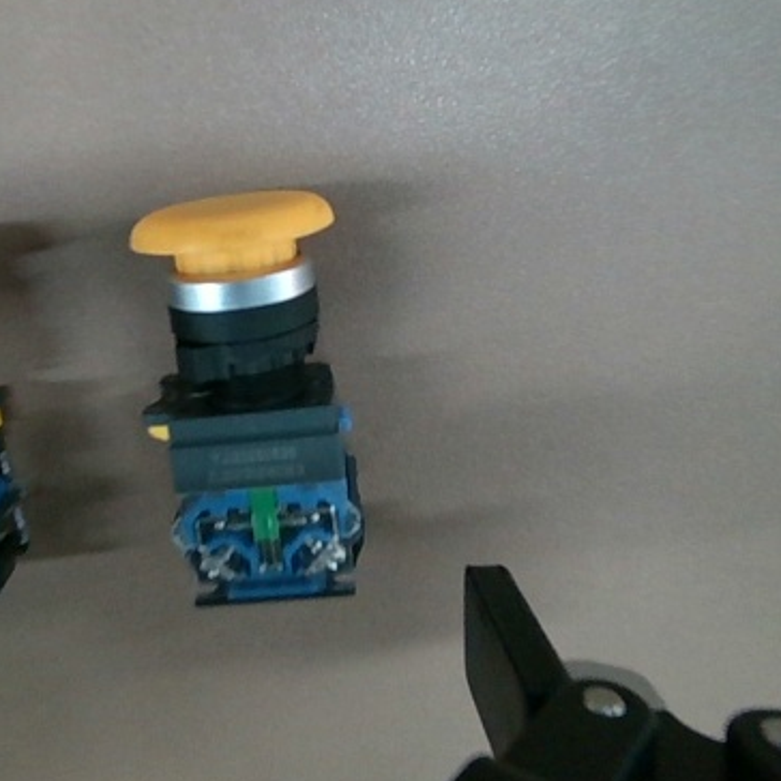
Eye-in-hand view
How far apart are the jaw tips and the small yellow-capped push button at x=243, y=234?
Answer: 6.9cm
